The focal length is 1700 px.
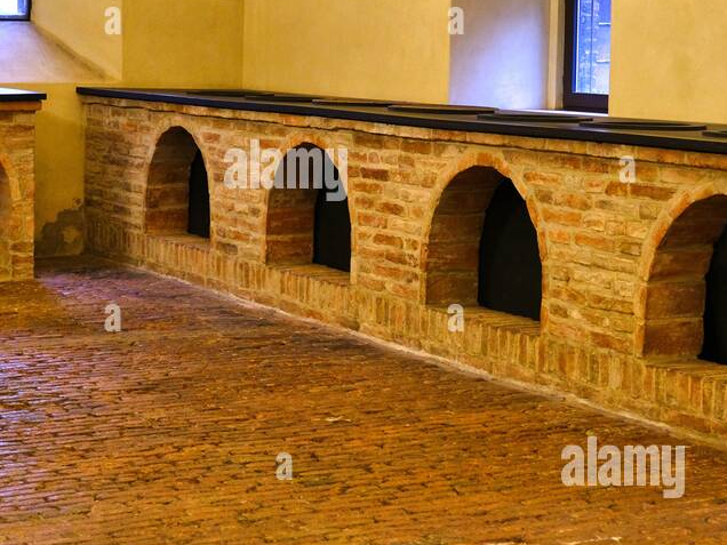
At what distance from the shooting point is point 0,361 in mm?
8721

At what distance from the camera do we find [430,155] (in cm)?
895

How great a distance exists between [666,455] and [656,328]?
818 millimetres

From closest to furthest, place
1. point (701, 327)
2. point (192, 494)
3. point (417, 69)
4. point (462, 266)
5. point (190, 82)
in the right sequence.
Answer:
point (192, 494), point (701, 327), point (462, 266), point (417, 69), point (190, 82)

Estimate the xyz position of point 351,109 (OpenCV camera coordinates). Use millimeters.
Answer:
(-68, -928, 9617)

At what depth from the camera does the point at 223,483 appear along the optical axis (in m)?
6.45

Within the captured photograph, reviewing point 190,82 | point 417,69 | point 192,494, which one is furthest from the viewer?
point 190,82

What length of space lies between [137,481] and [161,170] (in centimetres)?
583

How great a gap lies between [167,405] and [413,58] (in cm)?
417

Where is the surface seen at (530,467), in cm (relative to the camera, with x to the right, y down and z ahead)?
(66, 78, 682)

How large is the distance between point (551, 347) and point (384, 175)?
65.9 inches

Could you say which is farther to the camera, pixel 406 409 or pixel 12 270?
pixel 12 270

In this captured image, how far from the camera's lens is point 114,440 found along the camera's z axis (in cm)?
708

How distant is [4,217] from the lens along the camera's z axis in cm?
1155

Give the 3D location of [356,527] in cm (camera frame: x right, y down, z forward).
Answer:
(-3, 89, 594)

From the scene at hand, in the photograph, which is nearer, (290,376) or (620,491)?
(620,491)

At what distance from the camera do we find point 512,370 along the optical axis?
847 centimetres

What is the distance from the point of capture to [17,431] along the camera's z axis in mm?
7205

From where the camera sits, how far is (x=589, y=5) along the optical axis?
10916mm

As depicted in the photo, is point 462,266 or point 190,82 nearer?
point 462,266

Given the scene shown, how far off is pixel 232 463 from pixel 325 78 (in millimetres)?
6027

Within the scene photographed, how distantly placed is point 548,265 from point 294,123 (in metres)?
2.51

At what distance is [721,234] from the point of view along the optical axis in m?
7.67
